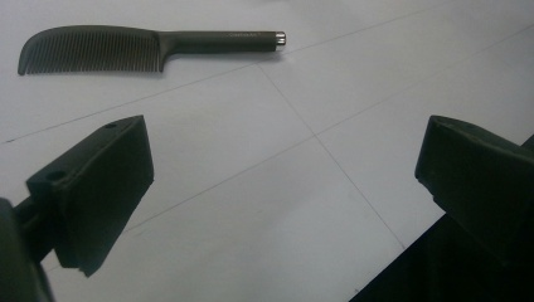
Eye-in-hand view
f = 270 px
> How far should the jaws open to grab the dark handle?
18 mm
> How long is the dark handle physically?
113 mm
